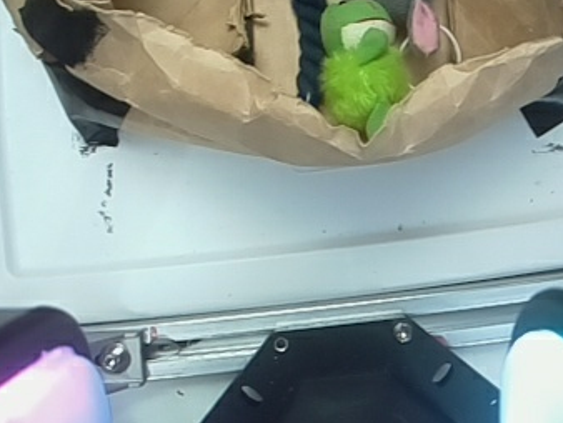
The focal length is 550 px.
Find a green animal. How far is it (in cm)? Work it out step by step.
Position in the image: (363, 74)
Edge pixels: (321, 69), (405, 67)
Size in pixels = √((405 − 321)² + (69 − 67)²) = 84 px
True size ≈ 3.7 cm
Depth = focal length × true size ÷ size in pixels = 550 × 3.7 ÷ 84 = 24.2 cm
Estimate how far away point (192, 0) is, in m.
0.285
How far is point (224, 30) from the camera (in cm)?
27.8
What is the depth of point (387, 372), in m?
0.255
